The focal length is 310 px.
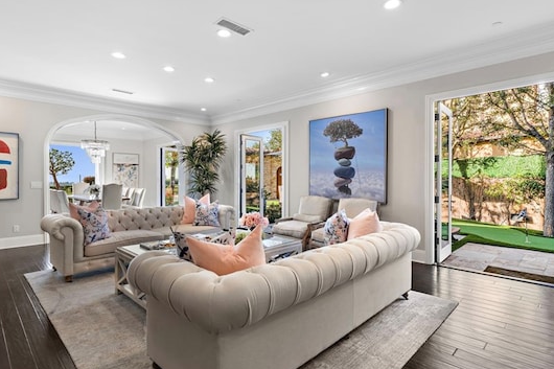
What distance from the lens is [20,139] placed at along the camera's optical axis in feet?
17.6

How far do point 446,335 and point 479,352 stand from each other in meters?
0.27

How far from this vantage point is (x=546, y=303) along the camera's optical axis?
3.19 m

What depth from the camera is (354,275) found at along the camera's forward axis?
2.20m

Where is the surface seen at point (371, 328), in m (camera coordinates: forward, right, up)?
(2.59, 0.78, -1.19)

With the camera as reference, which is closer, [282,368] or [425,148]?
[282,368]

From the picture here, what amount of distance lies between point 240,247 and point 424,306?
2159mm

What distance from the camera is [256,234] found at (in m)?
1.90

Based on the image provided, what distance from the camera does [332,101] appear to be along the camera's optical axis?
564cm

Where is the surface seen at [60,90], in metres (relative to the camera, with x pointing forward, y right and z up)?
(5.55, -3.98, 1.72)

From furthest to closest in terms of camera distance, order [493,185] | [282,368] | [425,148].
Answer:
[493,185] > [425,148] > [282,368]

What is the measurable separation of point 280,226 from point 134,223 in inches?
90.8

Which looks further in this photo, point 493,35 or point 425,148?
point 425,148

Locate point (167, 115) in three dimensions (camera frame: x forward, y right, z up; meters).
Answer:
(7.31, -2.61, 1.64)

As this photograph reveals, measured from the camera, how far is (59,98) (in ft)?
18.8

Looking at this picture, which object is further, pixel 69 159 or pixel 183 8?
pixel 69 159

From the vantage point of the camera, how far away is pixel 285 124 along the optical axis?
6.38 metres

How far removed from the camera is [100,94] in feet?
19.3

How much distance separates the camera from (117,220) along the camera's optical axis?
179 inches

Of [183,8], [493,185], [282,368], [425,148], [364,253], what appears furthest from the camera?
[493,185]

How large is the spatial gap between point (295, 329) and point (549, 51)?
13.8 feet

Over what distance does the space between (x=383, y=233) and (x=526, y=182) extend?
23.8 ft

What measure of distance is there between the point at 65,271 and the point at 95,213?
0.75 m
